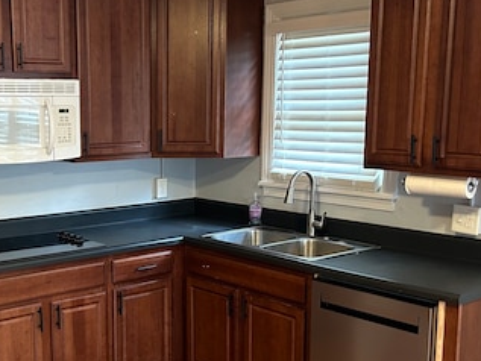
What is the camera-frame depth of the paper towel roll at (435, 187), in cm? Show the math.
Edges: (402, 185), (477, 189)
Physical size across the view ≈ 32.4 cm
Apparent size = √((477 − 402)² + (189 − 185)²) = 75 px
Focal length ≈ 710 px
Distance from the camera = focal length × physical size / apparent size = 710 × 32.4 / 75 = 306.7 cm
